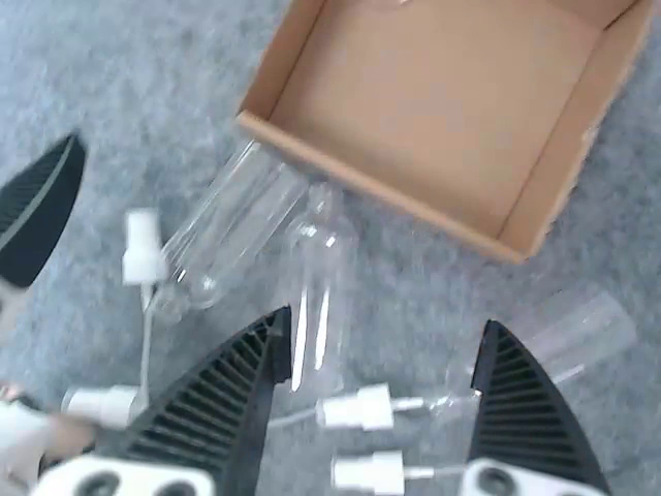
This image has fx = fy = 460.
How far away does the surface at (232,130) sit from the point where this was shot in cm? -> 27.9 cm.
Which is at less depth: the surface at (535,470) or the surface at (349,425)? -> The surface at (535,470).
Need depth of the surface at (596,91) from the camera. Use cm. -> 23.2 cm.
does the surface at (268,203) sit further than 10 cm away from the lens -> Yes.
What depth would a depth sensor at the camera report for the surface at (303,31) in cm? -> 26.0 cm.
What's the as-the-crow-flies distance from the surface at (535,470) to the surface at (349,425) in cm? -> 20.8 cm.
